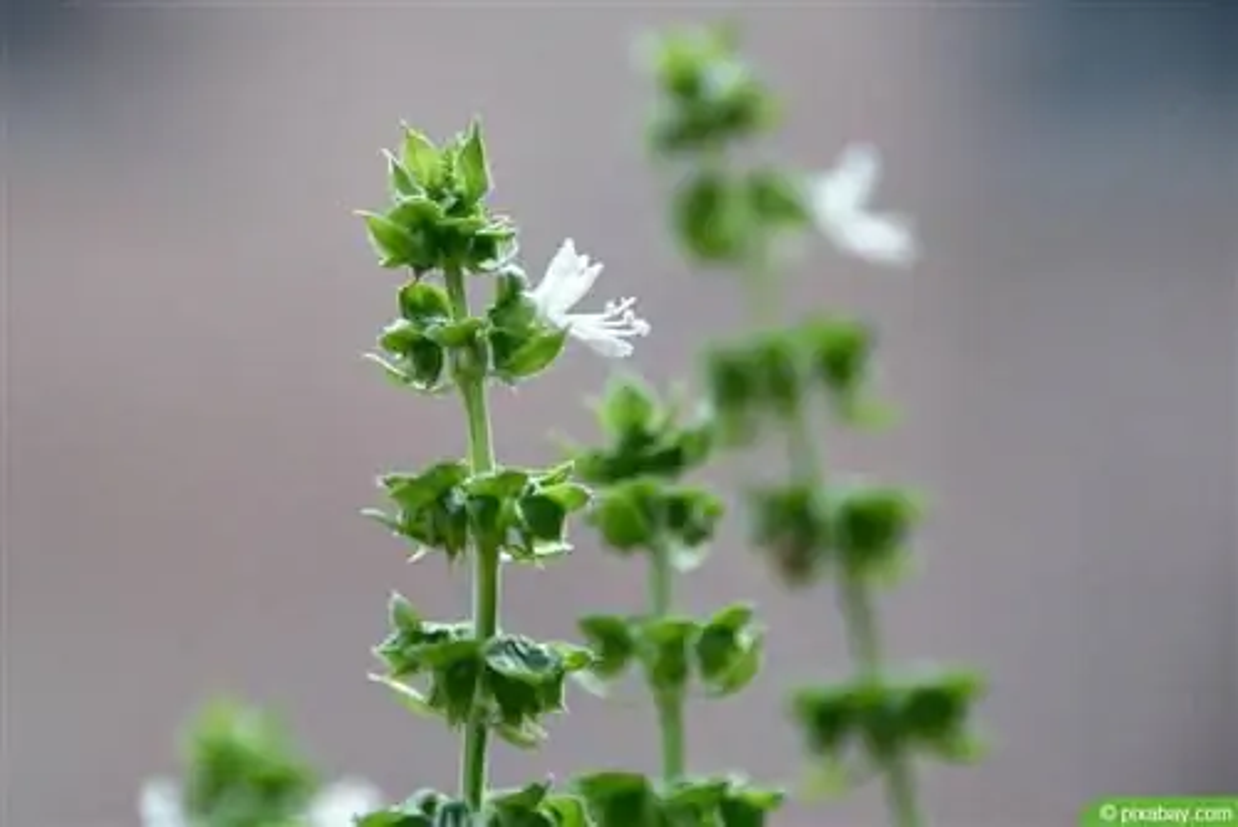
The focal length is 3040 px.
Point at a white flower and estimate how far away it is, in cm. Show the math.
Pixel: (573, 290)
Opposite edges: (548, 266), (630, 355)
Span in the image = √((630 − 548)² + (355 − 266)²) = 121 px
True span ≈ 1.2 cm
Distance from the camera = focal length × true span ÷ span in the image = 3040 × 1.2 ÷ 121 = 30.1 cm
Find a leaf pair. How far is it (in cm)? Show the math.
Pixel: (476, 674)
Opposite edges: (375, 649), (563, 697)
Span in the image = √((563 − 375)² + (697 − 649)²) = 194 px
True span ≈ 1.8 cm
Distance from the camera = focal length × true span ÷ span in the image = 3040 × 1.8 ÷ 194 = 28.2 cm
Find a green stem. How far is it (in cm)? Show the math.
Pixel: (481, 553)
Opposite edges: (456, 271), (481, 801)
Span in the image = √((481 − 456)² + (801 − 271)²) = 531 px
True span ≈ 5.1 cm
Distance from the camera = focal length × true span ÷ span in the image = 3040 × 5.1 ÷ 531 = 29.2 cm
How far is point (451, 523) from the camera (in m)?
0.29
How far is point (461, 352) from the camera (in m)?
0.29
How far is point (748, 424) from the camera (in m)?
0.42
